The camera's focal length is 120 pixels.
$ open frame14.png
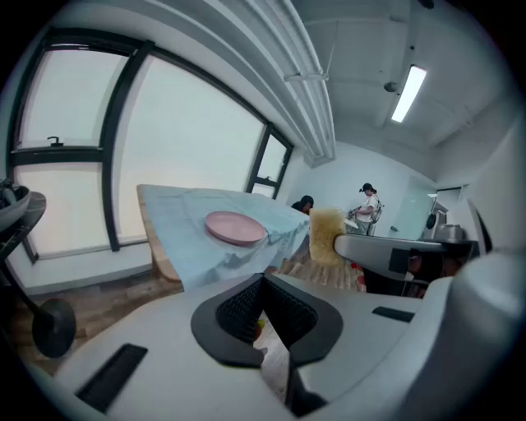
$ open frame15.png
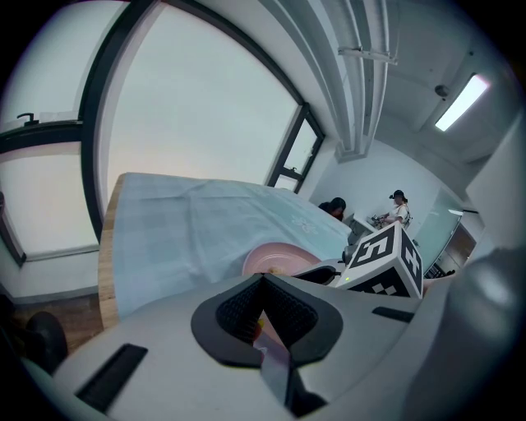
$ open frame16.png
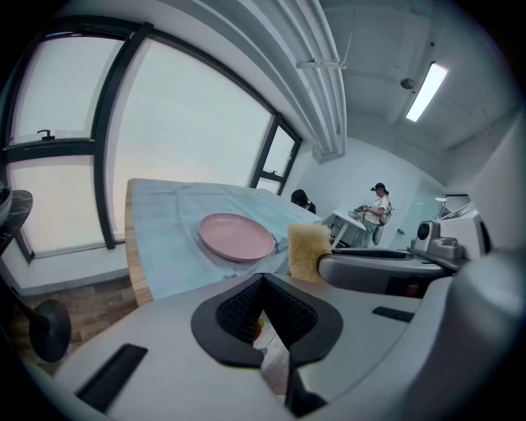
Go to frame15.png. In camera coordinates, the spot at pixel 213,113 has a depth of 0.719 m.
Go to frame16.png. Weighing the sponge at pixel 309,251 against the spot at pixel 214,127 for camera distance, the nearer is the sponge at pixel 309,251.
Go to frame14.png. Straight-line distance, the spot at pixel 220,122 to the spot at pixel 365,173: 2.986 m.
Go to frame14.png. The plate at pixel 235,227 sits 0.513 m from the camera.
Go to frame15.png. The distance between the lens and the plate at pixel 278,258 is 0.286 m.
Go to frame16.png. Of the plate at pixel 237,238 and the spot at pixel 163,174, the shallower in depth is the plate at pixel 237,238.
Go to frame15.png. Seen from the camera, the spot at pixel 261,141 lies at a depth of 1.166 m.
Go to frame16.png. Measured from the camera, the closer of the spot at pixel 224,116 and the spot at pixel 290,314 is the spot at pixel 290,314.
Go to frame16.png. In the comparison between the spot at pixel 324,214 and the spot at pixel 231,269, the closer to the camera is the spot at pixel 231,269.
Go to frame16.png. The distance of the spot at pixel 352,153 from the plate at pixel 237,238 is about 3.118 m.
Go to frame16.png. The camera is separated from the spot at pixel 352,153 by 2.265 m.
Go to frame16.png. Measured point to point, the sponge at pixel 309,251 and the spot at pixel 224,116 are 1.411 m apart.
